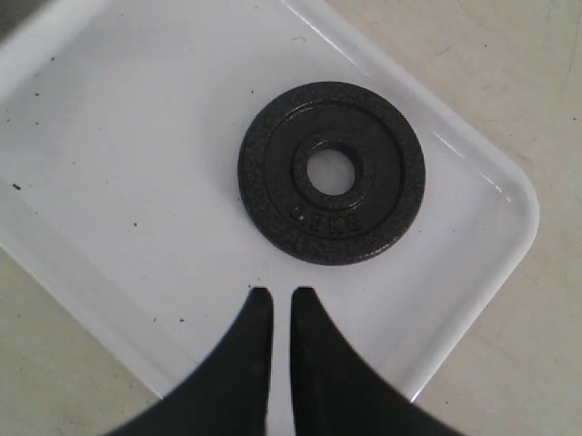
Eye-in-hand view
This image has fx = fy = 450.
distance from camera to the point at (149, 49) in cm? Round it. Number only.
24
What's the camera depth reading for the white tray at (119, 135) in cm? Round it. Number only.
23
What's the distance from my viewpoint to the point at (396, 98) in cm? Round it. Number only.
24
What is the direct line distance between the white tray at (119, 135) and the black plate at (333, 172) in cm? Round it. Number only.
11
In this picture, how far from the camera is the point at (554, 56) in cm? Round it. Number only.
25
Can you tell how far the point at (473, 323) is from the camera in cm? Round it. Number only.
22
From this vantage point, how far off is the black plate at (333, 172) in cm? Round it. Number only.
23
